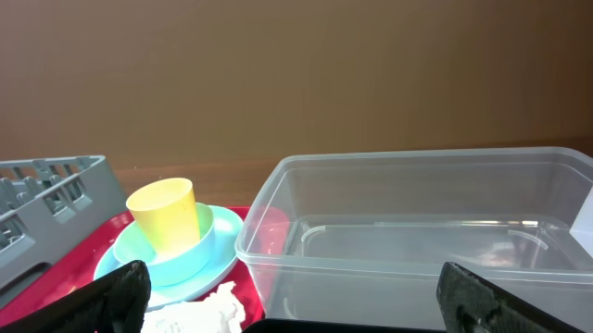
if the hand moves 0.35 metres straight ahead, does it still fall short of the cup located at (161, 203)
Return a boolean.
False
if the hand moves 0.28 metres straight ahead, does it still fall short of the blue plate located at (178, 292)
Return a boolean.
False
how far should the hand go to the side and up or down to be in front of the blue plate located at (178, 292)
Answer in meters. Reply in plain English.
Correction is 0.125 metres left and 0.187 metres down.
hmm, the cup located at (161, 203)... left of my hand or right? Reply in plain English.
Left, no doubt.
